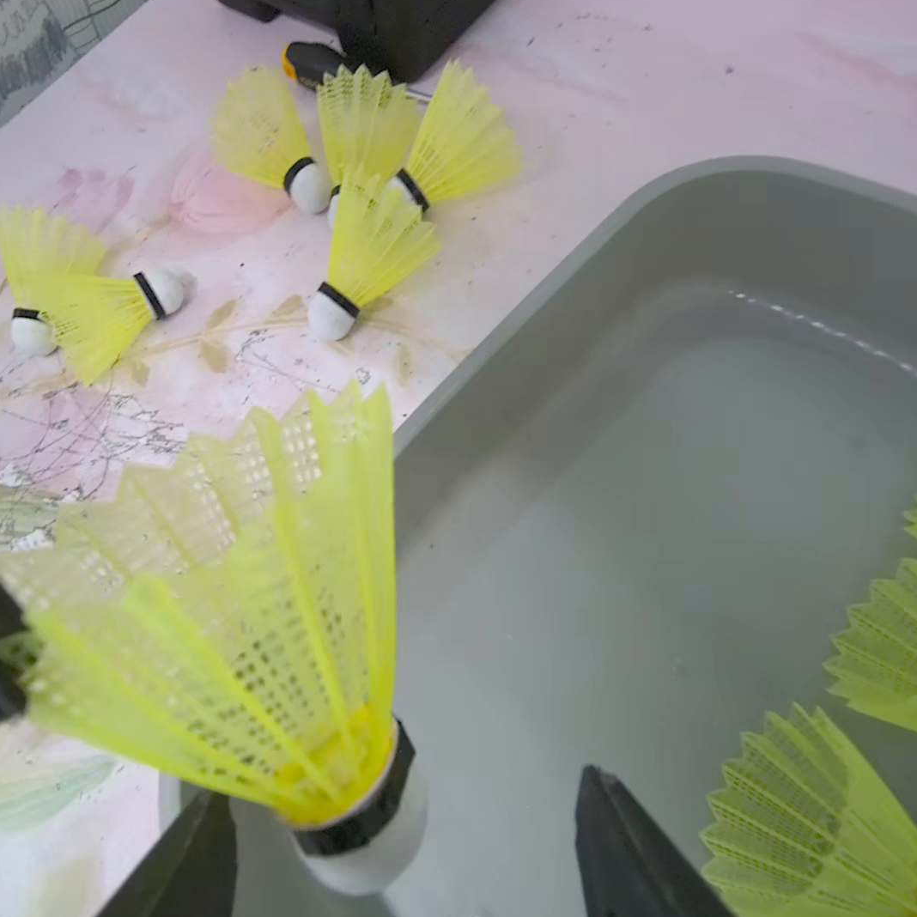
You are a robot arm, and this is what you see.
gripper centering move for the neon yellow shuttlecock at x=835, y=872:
120 millimetres right and 74 millimetres down
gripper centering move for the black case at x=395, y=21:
8 millimetres left and 169 millimetres up
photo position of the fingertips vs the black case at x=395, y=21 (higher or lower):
lower
